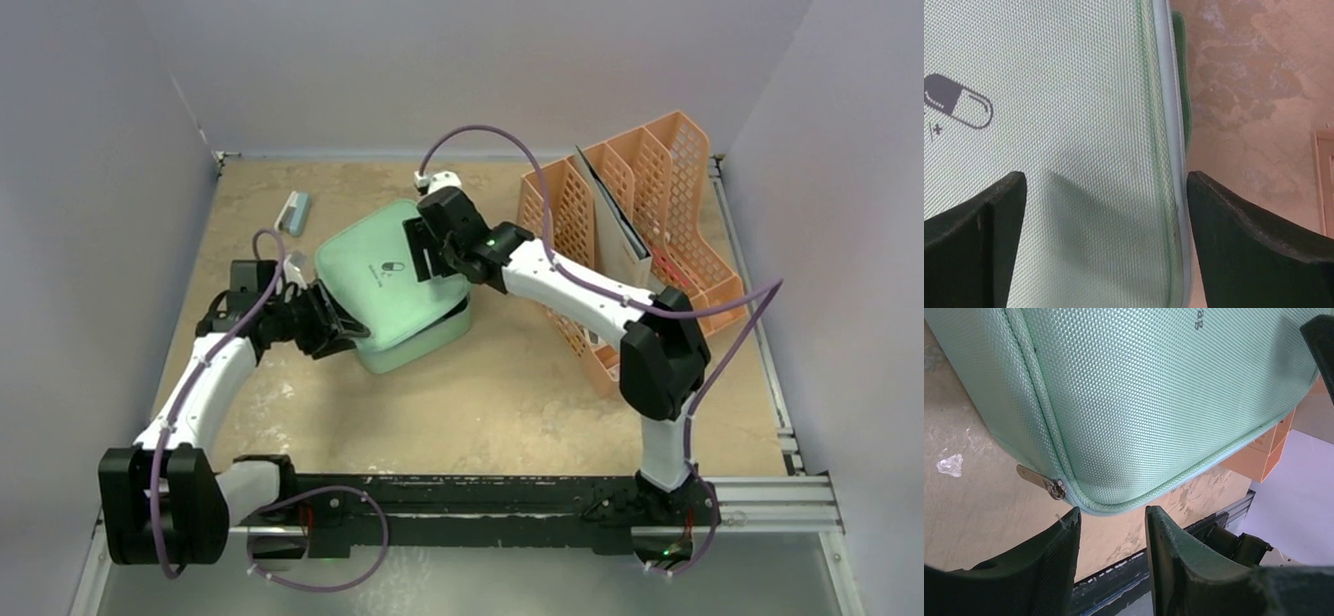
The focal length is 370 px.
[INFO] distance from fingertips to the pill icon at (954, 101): 88 mm
